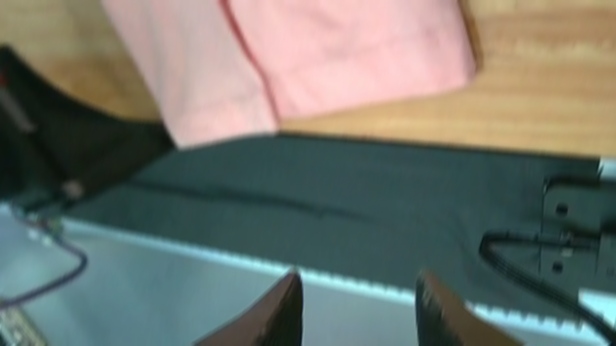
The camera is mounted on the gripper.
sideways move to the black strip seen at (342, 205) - Left: 1.3 cm
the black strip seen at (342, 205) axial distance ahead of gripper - 14.7 cm
